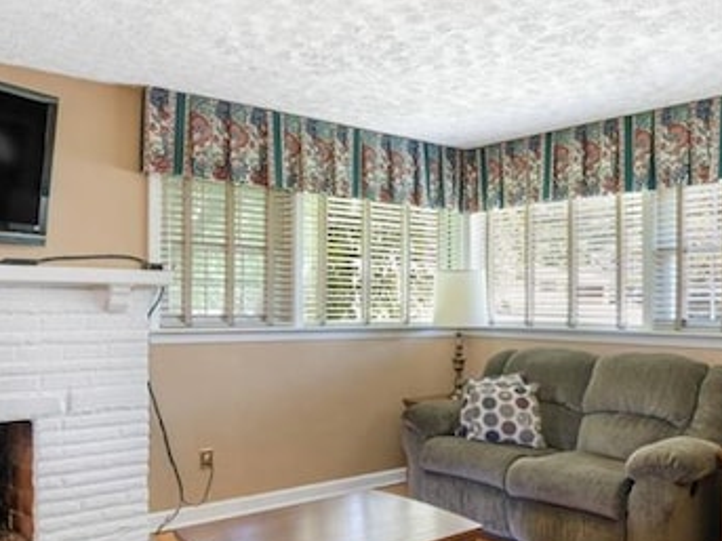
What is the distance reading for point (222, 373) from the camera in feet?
13.4

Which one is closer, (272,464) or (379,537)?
(379,537)

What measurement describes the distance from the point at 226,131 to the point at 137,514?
2.10 metres

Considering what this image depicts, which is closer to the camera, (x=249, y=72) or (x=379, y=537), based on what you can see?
(x=379, y=537)

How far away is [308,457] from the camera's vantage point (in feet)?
14.5

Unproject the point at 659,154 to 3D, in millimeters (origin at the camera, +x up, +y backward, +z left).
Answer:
(642, -4090, -1673)

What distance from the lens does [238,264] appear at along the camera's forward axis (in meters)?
4.24

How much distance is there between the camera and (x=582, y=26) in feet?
9.62

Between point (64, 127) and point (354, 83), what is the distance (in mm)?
1455

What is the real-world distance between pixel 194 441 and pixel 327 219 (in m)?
1.58

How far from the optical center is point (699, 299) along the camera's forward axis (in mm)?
3995

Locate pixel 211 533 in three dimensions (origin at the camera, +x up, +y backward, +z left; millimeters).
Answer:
(-884, -2390, 501)

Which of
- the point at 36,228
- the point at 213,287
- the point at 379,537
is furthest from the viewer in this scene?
the point at 213,287

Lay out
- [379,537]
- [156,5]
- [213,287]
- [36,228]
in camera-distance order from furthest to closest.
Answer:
1. [213,287]
2. [36,228]
3. [156,5]
4. [379,537]

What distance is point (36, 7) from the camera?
2.79 metres

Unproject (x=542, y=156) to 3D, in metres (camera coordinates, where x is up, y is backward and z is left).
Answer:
(0.73, -4.73, -1.17)

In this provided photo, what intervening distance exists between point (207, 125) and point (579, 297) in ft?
8.17

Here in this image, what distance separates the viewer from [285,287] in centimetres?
442

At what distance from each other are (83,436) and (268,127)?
1.97 m

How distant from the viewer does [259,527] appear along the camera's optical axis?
8.04ft

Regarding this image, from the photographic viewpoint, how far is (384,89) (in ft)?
12.5

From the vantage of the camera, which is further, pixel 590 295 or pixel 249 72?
pixel 590 295

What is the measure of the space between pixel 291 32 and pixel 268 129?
1259 millimetres
